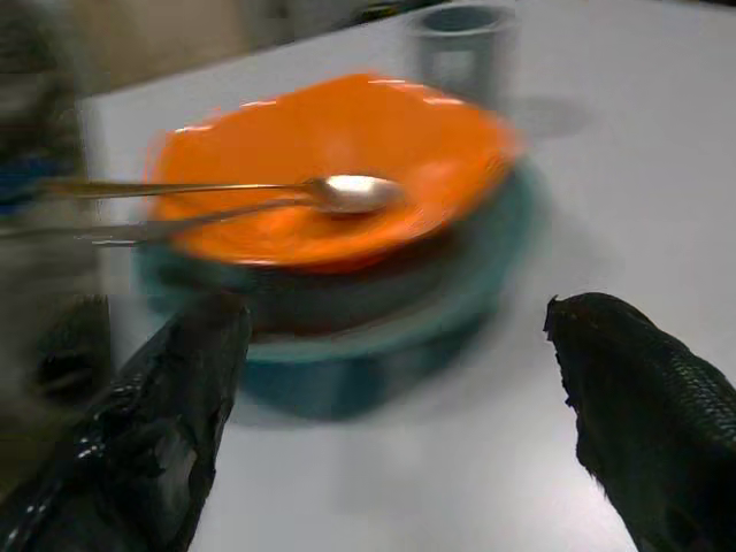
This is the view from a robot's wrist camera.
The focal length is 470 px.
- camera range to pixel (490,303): 23.8 cm
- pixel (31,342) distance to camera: 85.5 cm
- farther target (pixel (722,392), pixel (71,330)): pixel (71,330)
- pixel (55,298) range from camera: 87.7 cm
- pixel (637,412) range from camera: 7.1 cm
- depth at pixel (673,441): 6.4 cm
